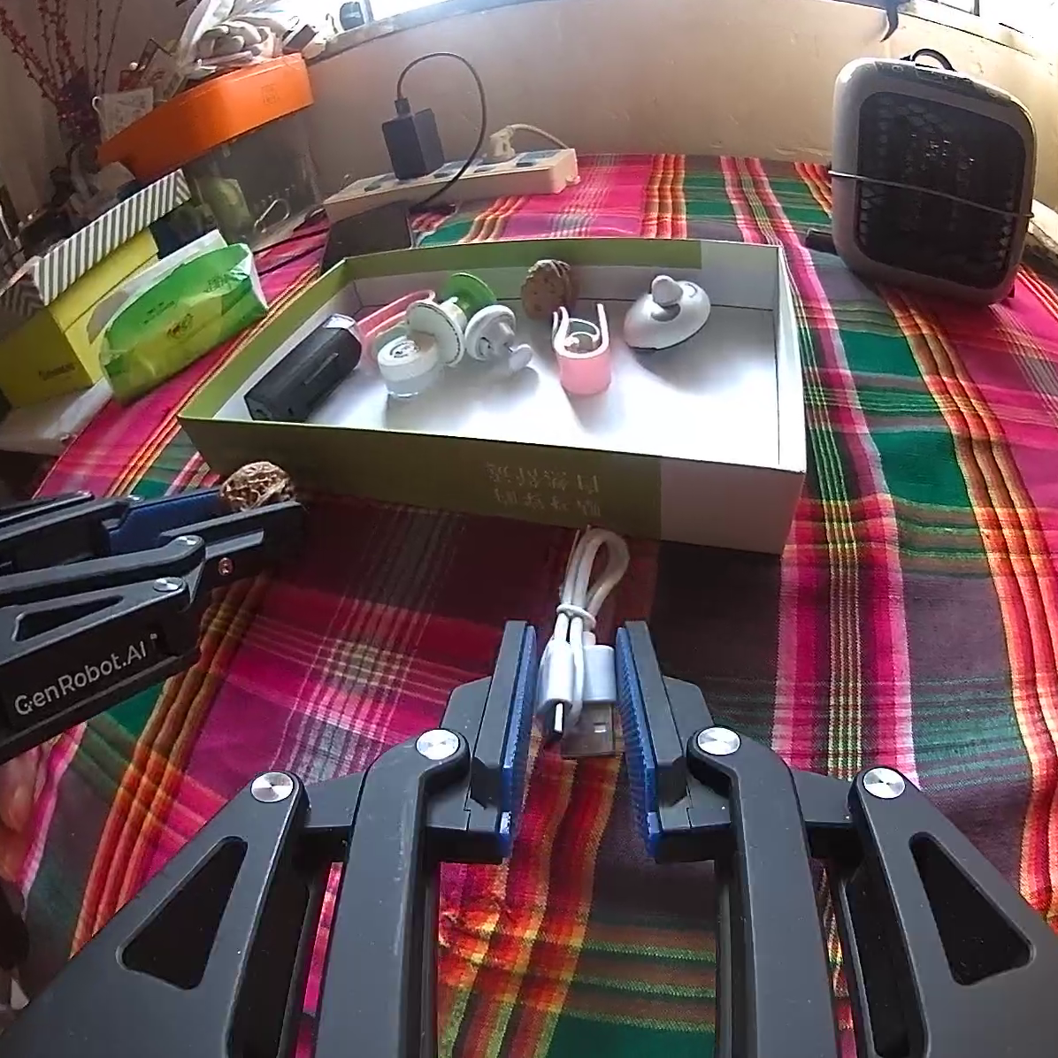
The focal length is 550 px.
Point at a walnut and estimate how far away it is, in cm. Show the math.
Position in the image: (551, 285)
Edges: (521, 295), (576, 282)
Apparent size = sqrt((576 - 521)^2 + (295 - 282)^2) = 57 px
Physical size: about 2.5 cm
Distance = focal length * physical size / apparent size = 550 * 2.5 / 57 = 24.1 cm
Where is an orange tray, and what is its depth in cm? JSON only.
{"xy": [241, 101], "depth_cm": 37.5}
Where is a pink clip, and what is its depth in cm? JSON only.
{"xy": [580, 341], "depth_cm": 21.7}
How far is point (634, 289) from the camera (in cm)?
25.0
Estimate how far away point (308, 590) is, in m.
0.168
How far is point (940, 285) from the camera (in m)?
0.233
